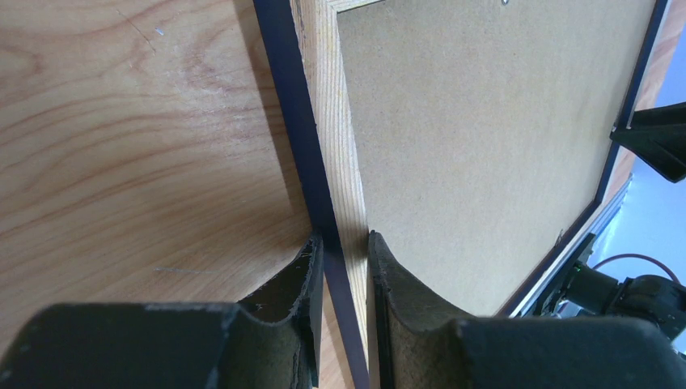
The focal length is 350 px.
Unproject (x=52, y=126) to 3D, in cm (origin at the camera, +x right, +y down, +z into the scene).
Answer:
(-7.0, -1.7, 8.2)

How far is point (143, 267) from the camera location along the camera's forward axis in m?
0.11

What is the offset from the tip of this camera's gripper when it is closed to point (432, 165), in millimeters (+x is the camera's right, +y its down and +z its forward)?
(46, -35, 37)

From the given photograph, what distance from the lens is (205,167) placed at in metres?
0.11

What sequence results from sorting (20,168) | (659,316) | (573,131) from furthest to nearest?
(659,316) > (573,131) > (20,168)

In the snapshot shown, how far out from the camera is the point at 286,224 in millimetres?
141

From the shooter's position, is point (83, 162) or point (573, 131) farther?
point (573, 131)

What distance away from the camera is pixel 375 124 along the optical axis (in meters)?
0.15

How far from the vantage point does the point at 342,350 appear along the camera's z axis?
0.20m

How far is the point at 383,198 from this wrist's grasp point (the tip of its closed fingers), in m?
0.03

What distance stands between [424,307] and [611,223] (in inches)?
33.26

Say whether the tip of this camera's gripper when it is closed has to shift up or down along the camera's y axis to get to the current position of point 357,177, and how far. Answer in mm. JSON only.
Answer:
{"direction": "up", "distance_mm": 26}

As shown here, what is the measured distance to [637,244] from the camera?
29.96 inches

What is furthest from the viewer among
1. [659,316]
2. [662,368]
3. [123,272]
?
[659,316]

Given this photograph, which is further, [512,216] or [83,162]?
[512,216]

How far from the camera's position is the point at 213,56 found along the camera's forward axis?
0.10 m

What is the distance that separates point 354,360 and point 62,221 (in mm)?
160

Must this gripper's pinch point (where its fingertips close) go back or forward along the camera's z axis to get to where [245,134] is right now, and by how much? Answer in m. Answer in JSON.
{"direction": "back", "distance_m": 0.034}

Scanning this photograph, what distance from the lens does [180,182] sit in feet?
0.35

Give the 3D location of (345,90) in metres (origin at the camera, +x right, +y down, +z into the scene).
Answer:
(-0.001, -0.039, 0.125)

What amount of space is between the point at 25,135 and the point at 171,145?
31 mm

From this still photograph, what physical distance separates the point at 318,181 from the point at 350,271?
0.160 ft

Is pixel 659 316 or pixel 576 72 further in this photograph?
pixel 659 316

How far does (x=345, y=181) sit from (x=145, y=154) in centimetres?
7.0

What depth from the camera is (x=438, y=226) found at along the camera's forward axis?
21.3 centimetres

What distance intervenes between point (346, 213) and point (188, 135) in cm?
6.6

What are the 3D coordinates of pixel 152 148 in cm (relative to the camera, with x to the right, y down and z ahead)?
(-5.5, -1.4, 9.8)
